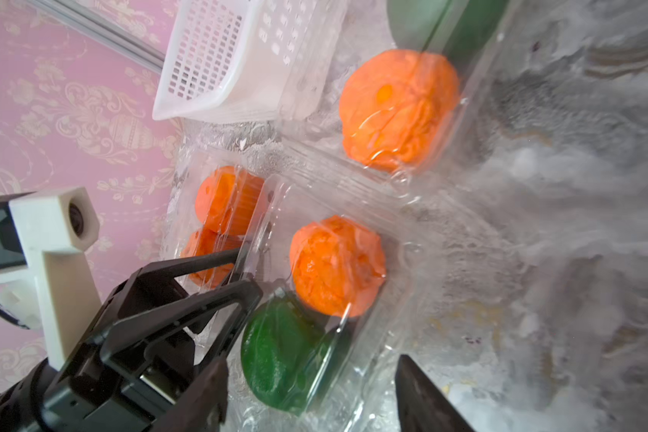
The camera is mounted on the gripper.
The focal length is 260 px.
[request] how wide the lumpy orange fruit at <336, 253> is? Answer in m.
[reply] 0.064 m.
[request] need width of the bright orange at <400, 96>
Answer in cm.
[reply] 6.1 cm.
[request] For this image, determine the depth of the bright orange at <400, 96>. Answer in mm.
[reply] 133 mm.
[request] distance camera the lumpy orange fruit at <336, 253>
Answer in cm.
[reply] 15.4 cm.
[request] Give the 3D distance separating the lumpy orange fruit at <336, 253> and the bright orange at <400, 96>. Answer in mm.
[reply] 86 mm.
